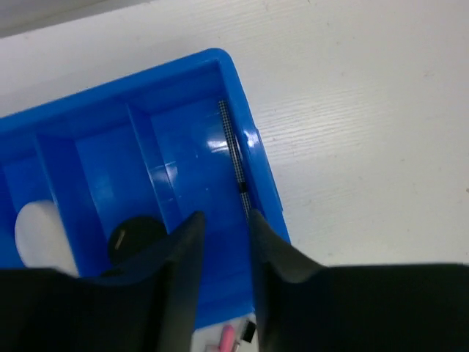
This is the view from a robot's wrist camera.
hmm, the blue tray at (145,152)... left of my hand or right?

left

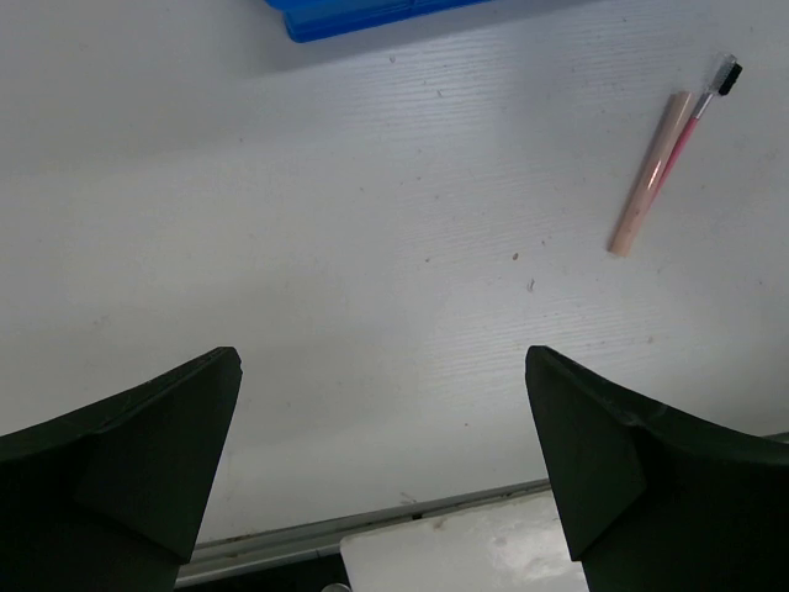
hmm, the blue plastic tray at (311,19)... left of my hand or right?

left

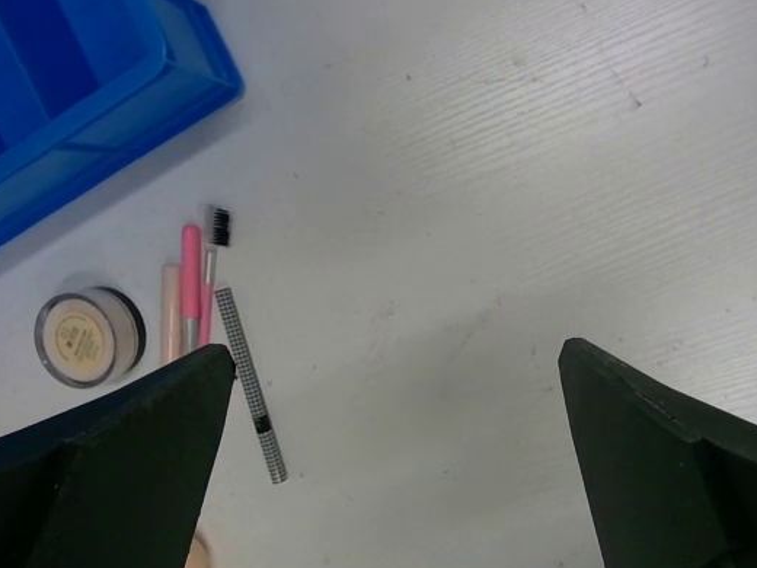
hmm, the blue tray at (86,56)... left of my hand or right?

left

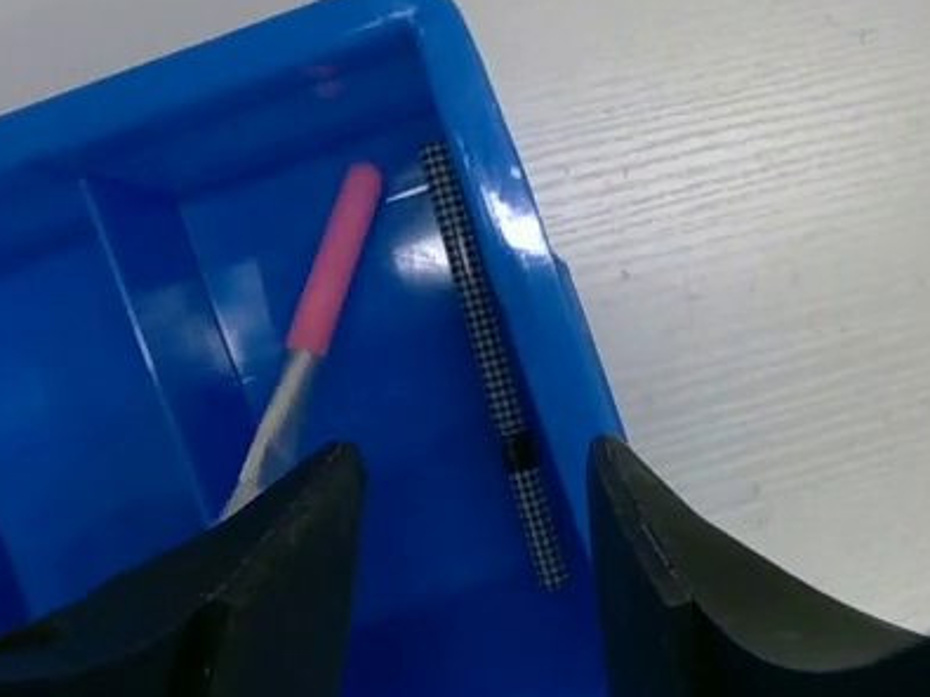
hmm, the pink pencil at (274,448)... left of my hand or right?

left

